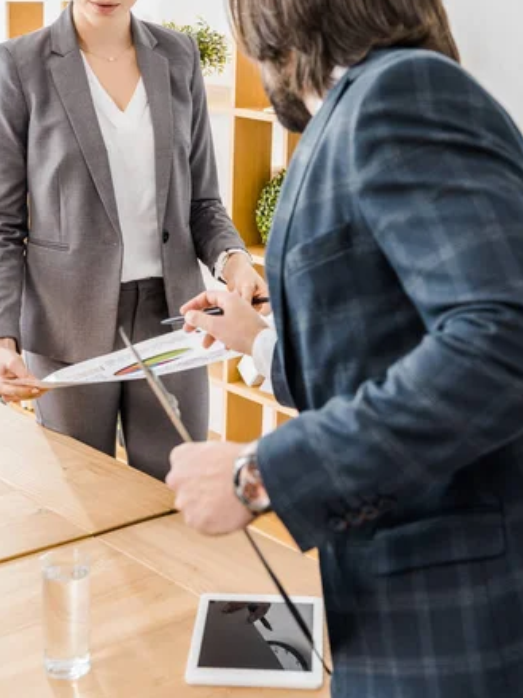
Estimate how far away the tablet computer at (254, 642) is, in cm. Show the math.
Opposite edges: (190, 641), (324, 641)
Real span ≈ 16.3 cm
Span in the image = 324 - 190 = 134 px
Focal length ≈ 1090 px
Depth = focal length × real span / span in the image = 1090 × 16.3 / 134 = 132.6 cm
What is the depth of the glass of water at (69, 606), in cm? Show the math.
Opposite edges: (64, 551), (66, 680)
Real span ≈ 14.8 cm
Span in the image = √((66 - 64)² + (680 - 551)²) = 129 px
Depth = focal length × real span / span in the image = 1090 × 14.8 / 129 = 125.1 cm
